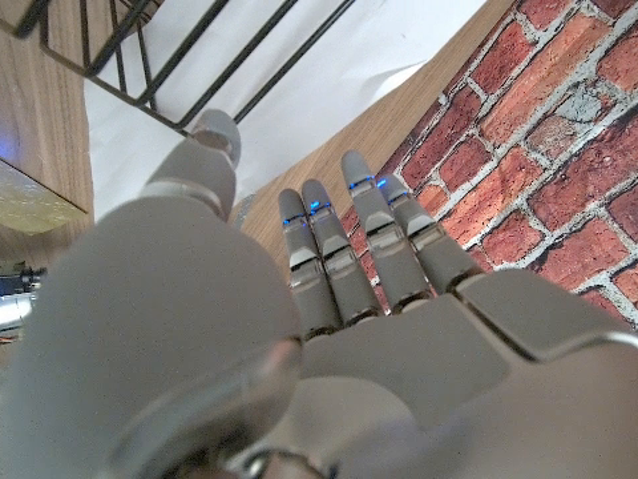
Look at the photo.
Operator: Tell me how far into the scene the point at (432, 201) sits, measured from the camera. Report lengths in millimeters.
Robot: 545 mm.
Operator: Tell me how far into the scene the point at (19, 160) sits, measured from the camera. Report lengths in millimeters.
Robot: 333 mm.
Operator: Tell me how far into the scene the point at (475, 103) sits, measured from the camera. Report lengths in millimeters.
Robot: 472 mm.
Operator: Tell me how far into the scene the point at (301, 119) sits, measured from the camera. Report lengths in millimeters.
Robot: 157 mm.
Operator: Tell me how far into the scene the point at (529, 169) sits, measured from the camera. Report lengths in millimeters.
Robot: 411 mm.
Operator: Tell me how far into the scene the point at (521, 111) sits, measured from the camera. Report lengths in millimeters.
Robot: 418 mm.
